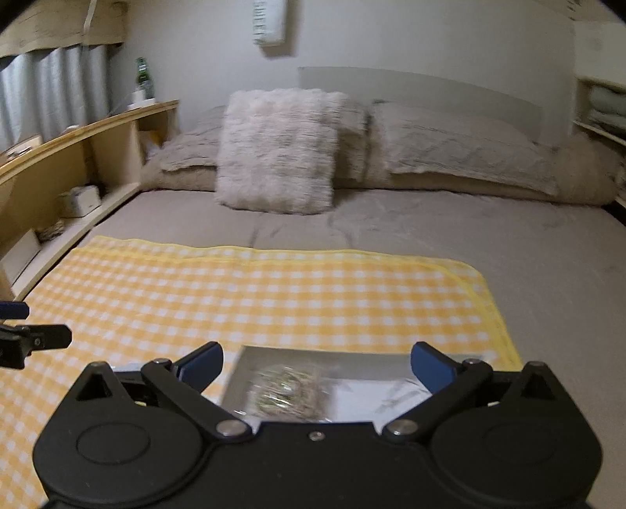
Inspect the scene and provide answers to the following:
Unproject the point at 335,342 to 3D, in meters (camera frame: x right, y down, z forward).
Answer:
(0.021, 0.107, 0.427)

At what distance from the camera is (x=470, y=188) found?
2.905ft

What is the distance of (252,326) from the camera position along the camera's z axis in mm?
457

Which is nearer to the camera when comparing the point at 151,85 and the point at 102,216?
the point at 102,216

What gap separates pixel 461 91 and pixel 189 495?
1.435 metres

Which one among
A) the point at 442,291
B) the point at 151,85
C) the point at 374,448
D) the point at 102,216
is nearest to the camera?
the point at 374,448

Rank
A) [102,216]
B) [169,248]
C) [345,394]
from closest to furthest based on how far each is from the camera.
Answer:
1. [345,394]
2. [169,248]
3. [102,216]

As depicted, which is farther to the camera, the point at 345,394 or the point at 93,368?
the point at 345,394

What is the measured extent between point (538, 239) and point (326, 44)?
42.16 inches

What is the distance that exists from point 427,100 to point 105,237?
1315 millimetres

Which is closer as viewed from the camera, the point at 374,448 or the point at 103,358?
the point at 374,448

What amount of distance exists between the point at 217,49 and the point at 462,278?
4.242 ft

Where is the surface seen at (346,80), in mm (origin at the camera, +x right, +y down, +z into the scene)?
(110, -798, 1034)

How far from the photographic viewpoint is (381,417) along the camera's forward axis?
31.8 cm

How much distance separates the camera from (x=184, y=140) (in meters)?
0.890

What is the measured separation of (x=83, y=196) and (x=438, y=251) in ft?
3.514

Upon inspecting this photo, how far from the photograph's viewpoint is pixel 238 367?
33.8 centimetres

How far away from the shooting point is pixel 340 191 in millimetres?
914

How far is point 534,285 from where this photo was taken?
0.512m

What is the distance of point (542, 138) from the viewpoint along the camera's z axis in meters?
1.055

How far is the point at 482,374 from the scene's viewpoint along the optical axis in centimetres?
7.6

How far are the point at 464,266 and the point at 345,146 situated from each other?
539 mm

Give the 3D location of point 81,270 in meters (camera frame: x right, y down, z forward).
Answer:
(-0.582, 0.000, 0.535)
